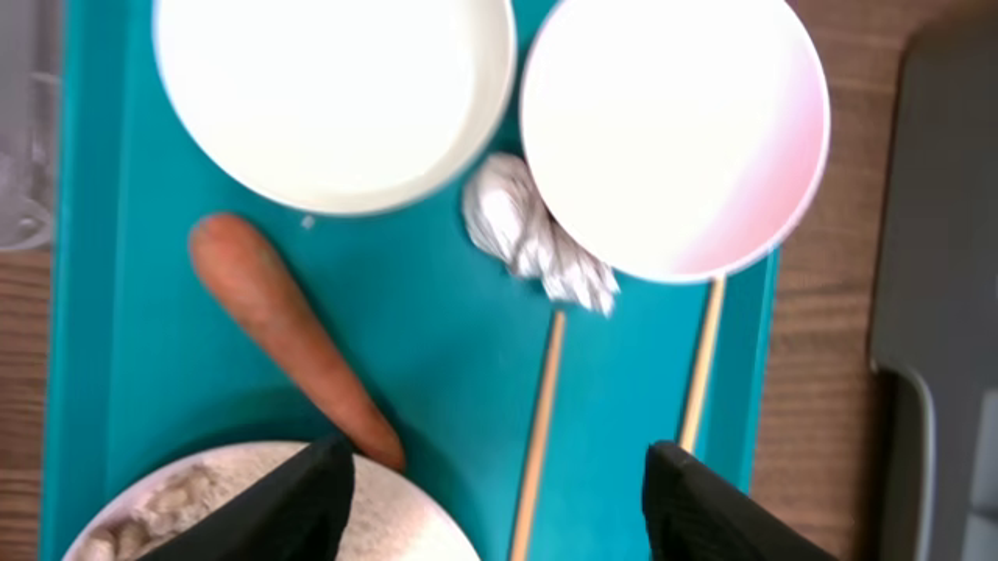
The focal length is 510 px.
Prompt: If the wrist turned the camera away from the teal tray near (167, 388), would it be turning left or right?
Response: right

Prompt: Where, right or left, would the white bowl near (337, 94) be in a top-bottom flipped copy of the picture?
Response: left

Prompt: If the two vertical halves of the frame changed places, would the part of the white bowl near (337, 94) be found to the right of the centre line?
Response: yes

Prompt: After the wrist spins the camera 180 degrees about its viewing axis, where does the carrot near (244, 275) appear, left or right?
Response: right

